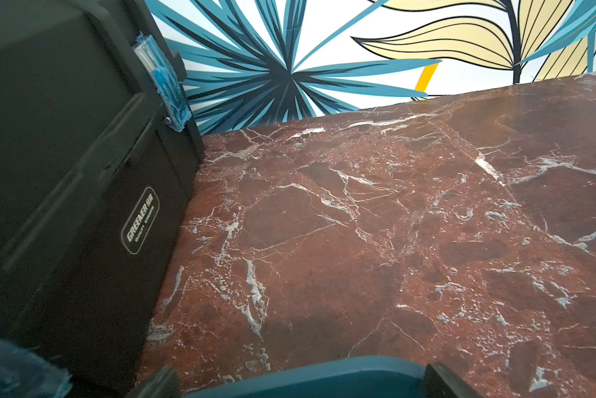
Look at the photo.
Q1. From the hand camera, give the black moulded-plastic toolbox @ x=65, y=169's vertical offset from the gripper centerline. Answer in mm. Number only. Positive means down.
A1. -52

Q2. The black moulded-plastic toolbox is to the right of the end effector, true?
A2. no

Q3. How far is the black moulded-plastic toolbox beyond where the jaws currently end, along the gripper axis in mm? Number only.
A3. 78

